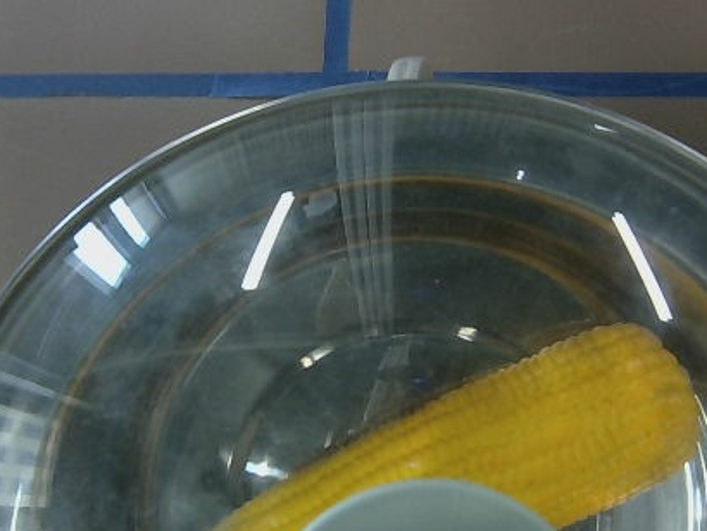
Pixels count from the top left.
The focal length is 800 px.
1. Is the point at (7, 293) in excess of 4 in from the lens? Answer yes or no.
yes
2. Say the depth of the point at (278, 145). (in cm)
20.7 cm
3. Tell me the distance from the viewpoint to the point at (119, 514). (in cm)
24.1 cm
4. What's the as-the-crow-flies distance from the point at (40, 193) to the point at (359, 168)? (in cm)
17.7 cm
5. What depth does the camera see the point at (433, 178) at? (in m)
0.217 m
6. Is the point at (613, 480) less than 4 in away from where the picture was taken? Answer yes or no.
no
